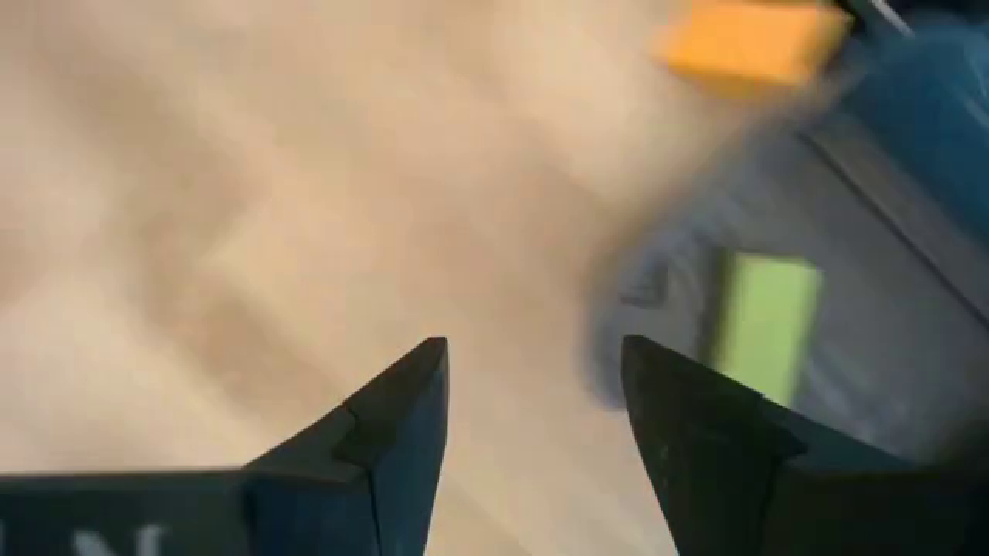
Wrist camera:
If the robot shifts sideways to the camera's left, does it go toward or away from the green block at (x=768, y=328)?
away from
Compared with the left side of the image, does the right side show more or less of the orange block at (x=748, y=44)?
more
